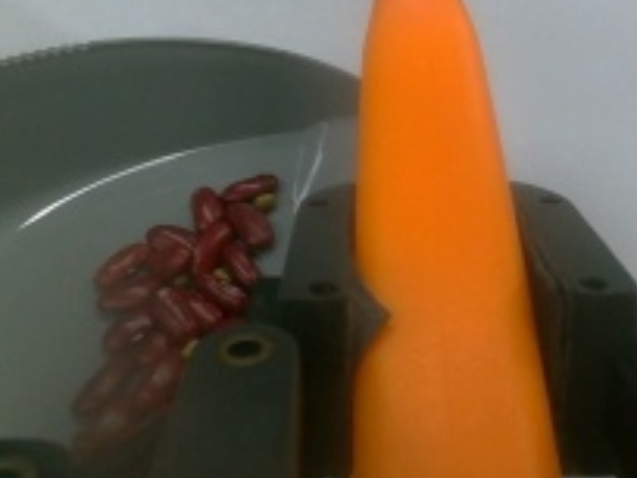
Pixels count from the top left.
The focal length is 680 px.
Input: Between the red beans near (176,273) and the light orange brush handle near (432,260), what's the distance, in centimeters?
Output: 9.7 cm
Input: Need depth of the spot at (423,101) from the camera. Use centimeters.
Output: 11.4 cm
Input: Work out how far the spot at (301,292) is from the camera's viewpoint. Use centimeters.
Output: 8.0 cm
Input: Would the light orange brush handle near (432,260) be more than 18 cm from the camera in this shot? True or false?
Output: false
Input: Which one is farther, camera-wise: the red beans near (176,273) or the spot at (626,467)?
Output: the red beans near (176,273)
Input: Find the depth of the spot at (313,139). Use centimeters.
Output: 20.2 cm
